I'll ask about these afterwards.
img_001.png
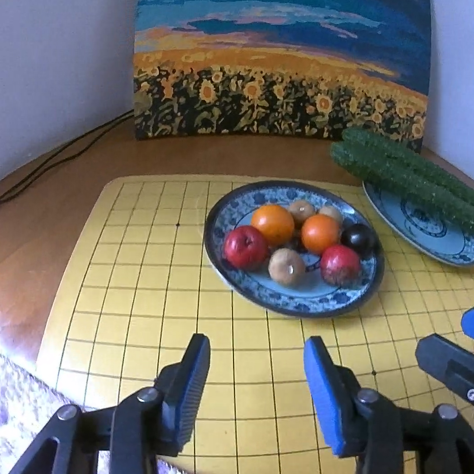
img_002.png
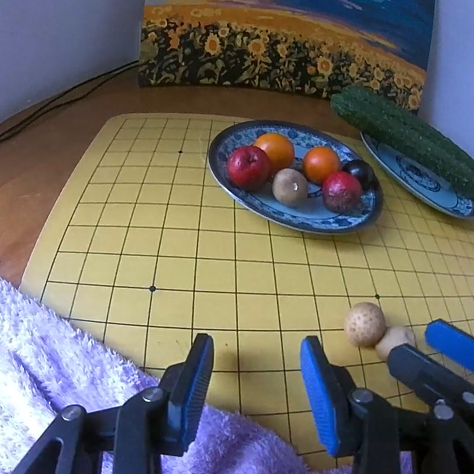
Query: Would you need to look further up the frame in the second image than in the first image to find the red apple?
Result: yes
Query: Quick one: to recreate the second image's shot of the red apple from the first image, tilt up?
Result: no
